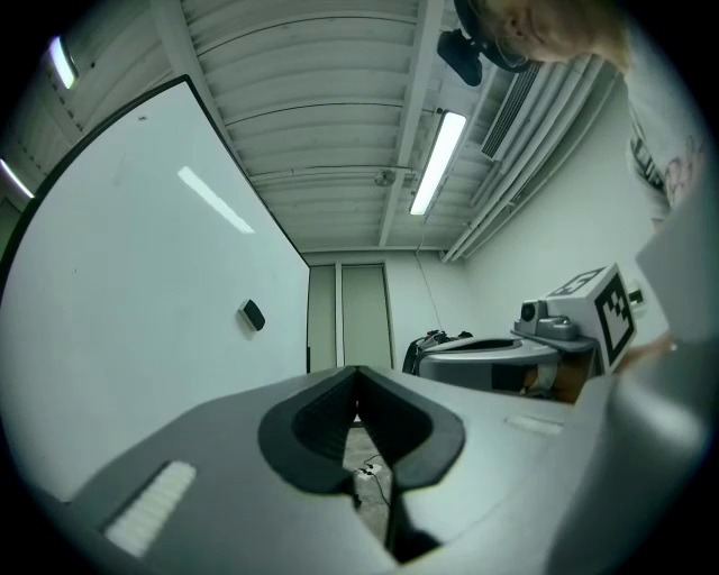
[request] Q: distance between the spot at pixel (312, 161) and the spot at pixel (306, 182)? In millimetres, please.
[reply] ~280 mm
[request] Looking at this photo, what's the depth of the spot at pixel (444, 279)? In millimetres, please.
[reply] That's 2493 mm.
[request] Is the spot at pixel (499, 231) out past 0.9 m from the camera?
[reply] yes
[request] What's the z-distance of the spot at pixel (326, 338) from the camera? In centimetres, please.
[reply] That's 231.8 cm.
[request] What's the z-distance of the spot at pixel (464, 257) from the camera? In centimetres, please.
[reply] Estimated at 252.8 cm.
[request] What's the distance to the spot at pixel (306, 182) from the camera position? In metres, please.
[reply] 1.653 m, roughly.
